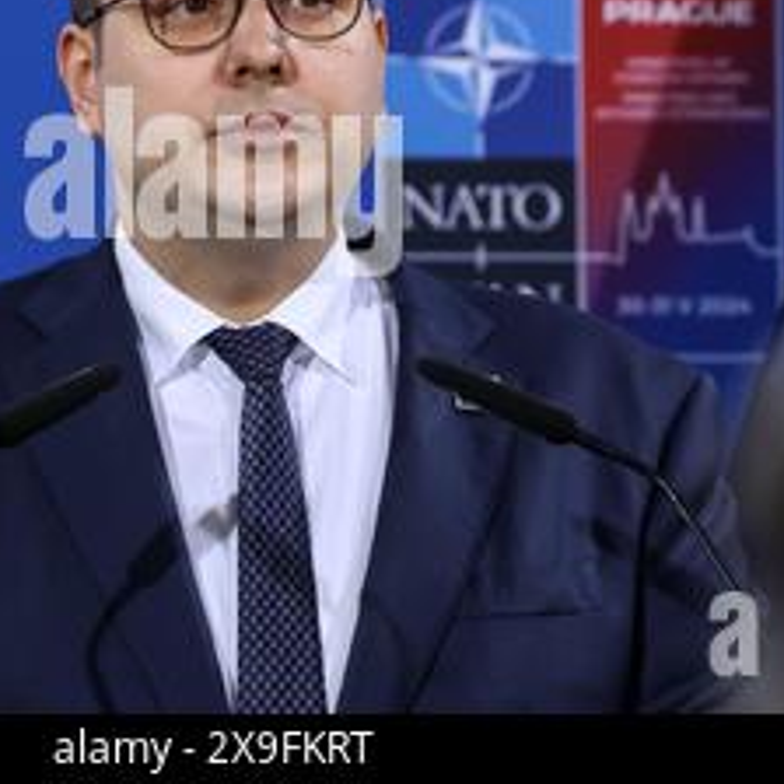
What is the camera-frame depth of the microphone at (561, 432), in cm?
387.0
